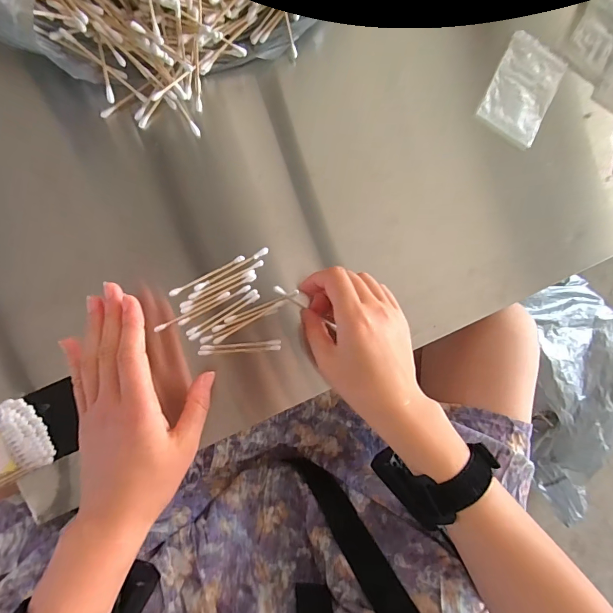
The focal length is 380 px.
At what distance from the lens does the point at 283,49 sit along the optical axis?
0.340 metres

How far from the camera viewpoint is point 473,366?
41.0 cm

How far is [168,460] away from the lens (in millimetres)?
262

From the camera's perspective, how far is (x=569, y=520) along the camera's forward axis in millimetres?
837

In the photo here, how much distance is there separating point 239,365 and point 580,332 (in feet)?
2.489

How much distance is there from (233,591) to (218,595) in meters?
0.013

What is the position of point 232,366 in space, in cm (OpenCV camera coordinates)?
(-13.8, 11.2, 69.9)

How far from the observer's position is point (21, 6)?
0.238 metres

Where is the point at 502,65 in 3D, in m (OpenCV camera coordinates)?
(0.196, -0.241, 0.376)

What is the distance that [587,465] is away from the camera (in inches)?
35.86

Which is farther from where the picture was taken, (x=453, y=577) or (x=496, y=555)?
(x=453, y=577)

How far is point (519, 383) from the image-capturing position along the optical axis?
38.5cm

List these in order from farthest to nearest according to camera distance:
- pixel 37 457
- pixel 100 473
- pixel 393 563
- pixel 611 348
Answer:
1. pixel 611 348
2. pixel 393 563
3. pixel 37 457
4. pixel 100 473

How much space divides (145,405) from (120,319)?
0.213 ft

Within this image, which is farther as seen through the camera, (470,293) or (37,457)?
(470,293)

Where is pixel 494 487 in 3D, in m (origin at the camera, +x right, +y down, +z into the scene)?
(0.134, 0.129, 0.269)

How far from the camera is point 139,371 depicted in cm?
25.8

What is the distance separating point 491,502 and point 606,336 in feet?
2.690

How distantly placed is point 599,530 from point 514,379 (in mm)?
995

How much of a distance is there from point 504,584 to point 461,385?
0.192 m

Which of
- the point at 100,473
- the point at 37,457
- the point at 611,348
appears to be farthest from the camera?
the point at 611,348

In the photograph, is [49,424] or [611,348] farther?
[611,348]

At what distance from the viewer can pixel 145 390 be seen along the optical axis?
0.847 feet
